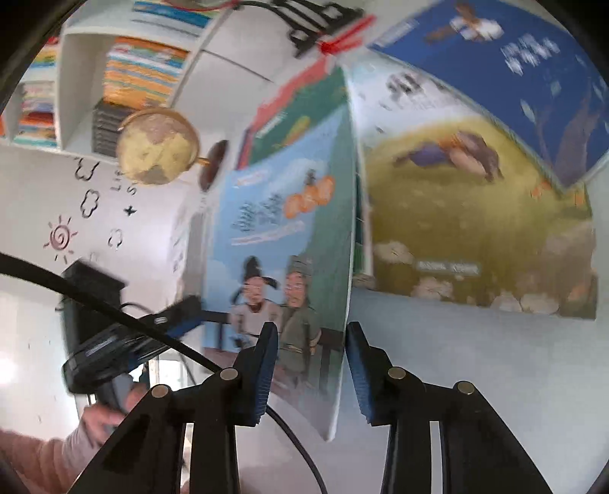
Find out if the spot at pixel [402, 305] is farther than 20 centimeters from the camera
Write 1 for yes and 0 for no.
0

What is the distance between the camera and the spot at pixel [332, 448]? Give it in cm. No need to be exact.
approximately 13 centimeters

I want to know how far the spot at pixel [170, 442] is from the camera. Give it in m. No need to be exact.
approximately 0.05 meters

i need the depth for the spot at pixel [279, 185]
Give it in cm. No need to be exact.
approximately 18 centimeters

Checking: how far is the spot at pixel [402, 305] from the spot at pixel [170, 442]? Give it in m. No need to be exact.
approximately 0.12 meters

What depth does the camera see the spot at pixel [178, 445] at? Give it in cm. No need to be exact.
approximately 5 centimeters

